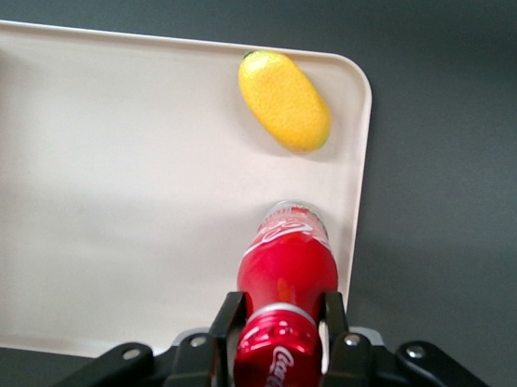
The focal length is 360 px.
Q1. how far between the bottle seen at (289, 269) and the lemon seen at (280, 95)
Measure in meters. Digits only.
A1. 0.142

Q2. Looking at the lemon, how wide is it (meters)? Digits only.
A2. 0.047

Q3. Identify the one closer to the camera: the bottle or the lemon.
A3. bottle

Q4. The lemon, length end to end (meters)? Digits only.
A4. 0.086

